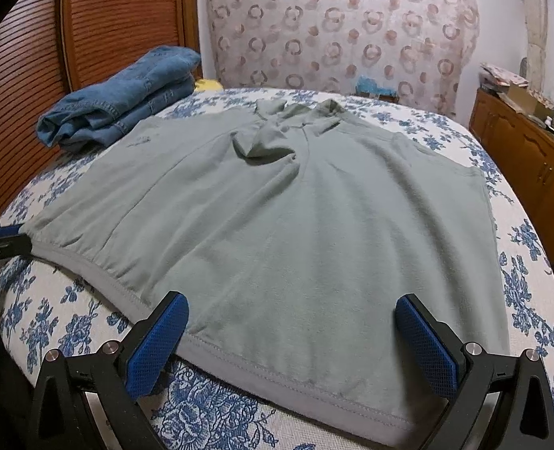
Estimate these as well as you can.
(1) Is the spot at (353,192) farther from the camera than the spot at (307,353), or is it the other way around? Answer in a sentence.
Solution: It's the spot at (353,192).
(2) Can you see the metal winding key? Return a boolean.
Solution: False
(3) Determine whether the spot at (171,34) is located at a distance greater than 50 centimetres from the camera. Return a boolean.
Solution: True
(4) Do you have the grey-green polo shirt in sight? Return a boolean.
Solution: True
